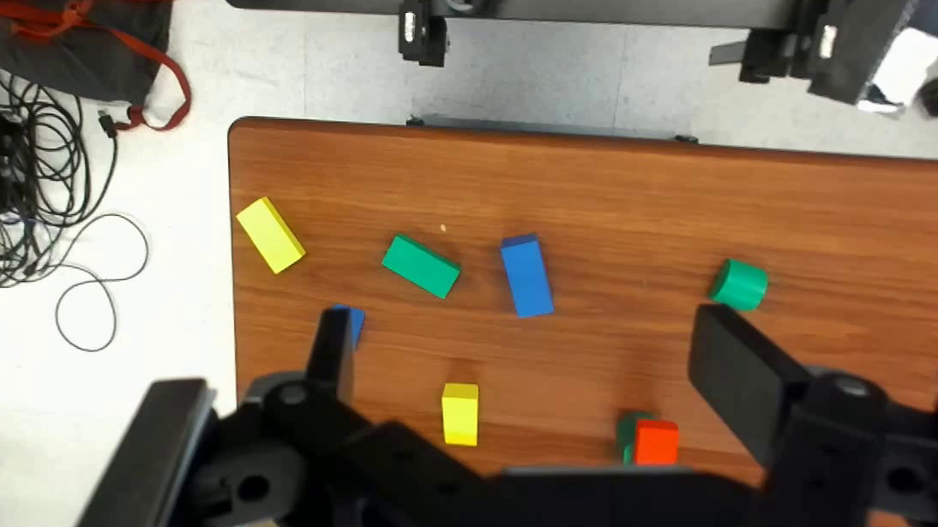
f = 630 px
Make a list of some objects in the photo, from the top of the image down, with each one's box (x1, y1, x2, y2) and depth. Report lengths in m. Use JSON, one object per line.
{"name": "yellow block", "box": [236, 197, 305, 274], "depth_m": 0.545}
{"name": "blue block", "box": [502, 234, 554, 318], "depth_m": 0.491}
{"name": "green rectangular block", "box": [382, 235, 460, 299], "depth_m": 0.527}
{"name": "green cylinder", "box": [709, 259, 768, 311], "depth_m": 0.470}
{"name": "yellow block", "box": [442, 383, 478, 446], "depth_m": 0.544}
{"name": "green cylinder", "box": [616, 410, 654, 464], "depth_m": 0.515}
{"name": "red block", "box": [634, 419, 679, 465], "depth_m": 0.478}

